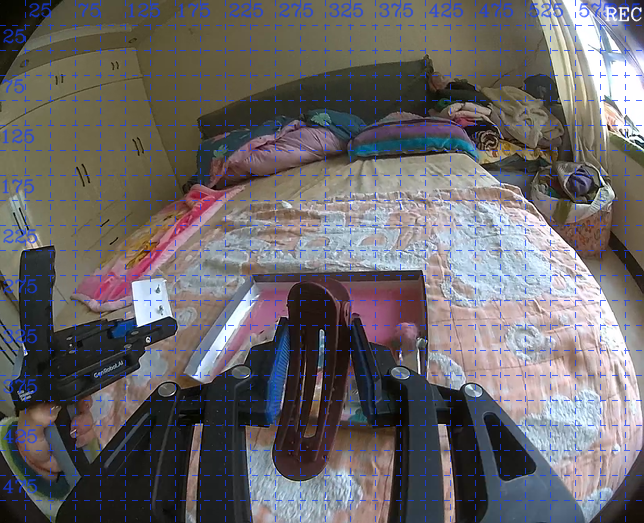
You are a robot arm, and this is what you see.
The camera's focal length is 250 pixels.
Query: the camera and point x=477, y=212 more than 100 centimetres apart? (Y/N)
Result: N
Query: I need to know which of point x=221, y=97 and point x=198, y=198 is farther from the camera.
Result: Point x=221, y=97, I'd say.
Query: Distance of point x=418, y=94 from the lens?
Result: 146.2 centimetres or so.
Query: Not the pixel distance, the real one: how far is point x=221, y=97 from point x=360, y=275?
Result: Roughly 250.9 centimetres.
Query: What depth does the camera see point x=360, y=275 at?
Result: About 38.5 centimetres.
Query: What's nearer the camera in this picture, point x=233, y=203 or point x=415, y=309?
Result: Point x=415, y=309 is closer.
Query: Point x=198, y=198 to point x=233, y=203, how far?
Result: Straight line: 34.4 centimetres.
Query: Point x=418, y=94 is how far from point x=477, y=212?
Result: About 156.7 centimetres.
